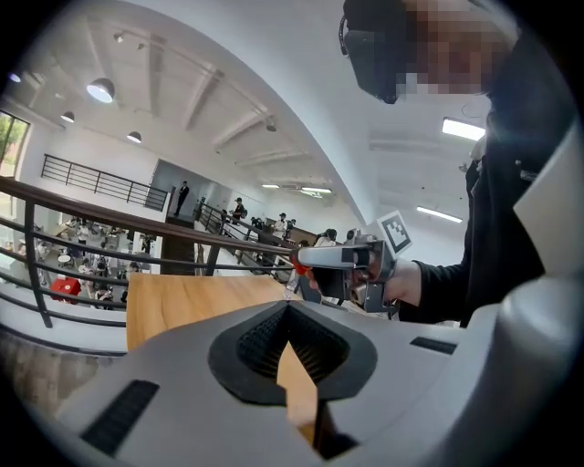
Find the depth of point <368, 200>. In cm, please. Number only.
275.5

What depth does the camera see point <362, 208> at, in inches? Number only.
101.0

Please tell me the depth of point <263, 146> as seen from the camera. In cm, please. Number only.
372.1

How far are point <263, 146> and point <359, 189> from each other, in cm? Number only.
321.7

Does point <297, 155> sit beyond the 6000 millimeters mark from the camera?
No.

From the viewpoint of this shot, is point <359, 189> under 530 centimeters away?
Yes.

